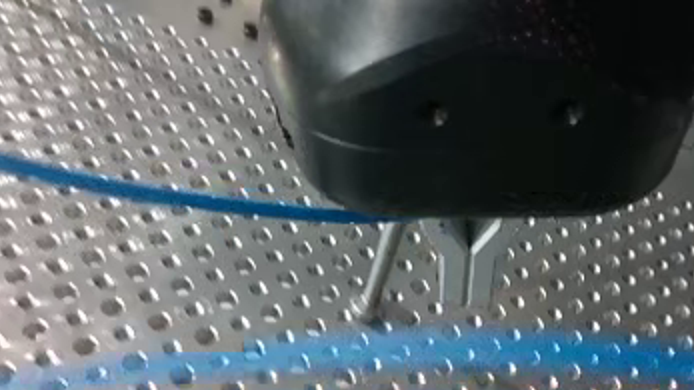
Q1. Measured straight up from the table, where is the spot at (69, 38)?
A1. 0.0 centimetres

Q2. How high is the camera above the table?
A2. 23.5 centimetres

